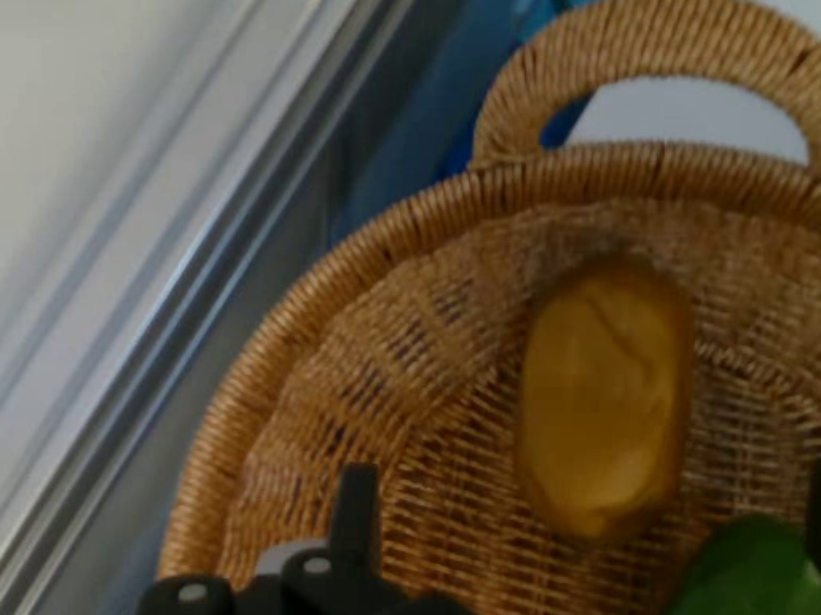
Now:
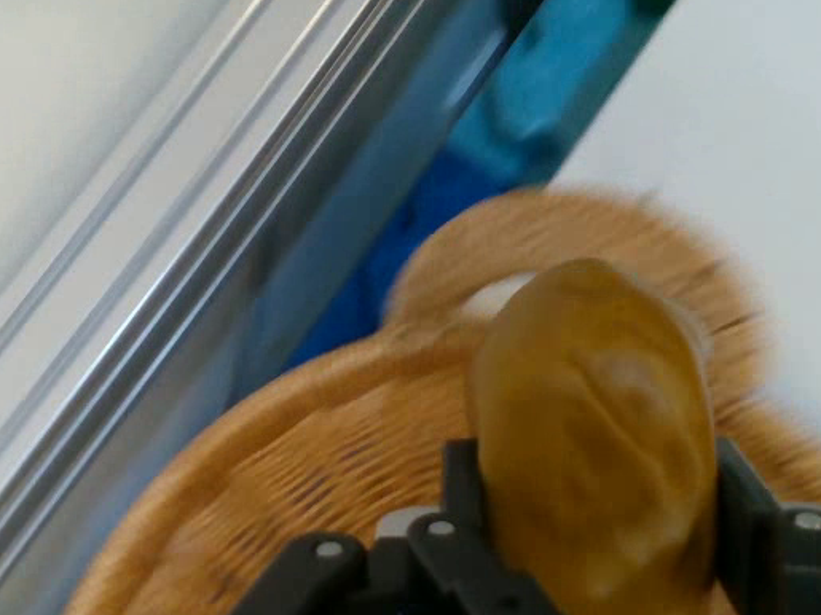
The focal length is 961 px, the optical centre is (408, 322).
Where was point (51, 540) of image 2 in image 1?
[175, 434]
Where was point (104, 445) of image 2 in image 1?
[215, 339]
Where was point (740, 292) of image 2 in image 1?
out of view
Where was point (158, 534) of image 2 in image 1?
[268, 385]
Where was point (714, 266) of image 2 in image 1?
[805, 52]
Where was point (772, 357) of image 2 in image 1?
out of view
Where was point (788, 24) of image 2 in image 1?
out of view
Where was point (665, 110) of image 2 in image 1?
out of view
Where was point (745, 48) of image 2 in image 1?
out of view
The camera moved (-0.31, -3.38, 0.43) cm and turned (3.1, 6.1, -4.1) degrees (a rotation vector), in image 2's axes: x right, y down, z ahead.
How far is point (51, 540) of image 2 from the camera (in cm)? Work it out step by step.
Same point in image 1: (175, 434)
Lens distortion: small
With the camera's turn undone = (175, 434) rotated by (-3.1, -6.1, 4.1) degrees = (51, 470)
Parallax in y = 470 − 540 = -70 px
Pixels from centre = 470 − 322 = 148 px
Depth = (focal length × move down − pixels from centre × move ahead) / parallax = (961 × (-3.38) − 148 × 0.43) / (-70) = (-3248.18 − 63.64) / (-70) = -3311.82 / (-70) = 47.3 cm
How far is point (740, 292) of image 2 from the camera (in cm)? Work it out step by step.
Same point in image 1: out of view, so can't triangulate
Depth by eye ≈ 25.8 cm
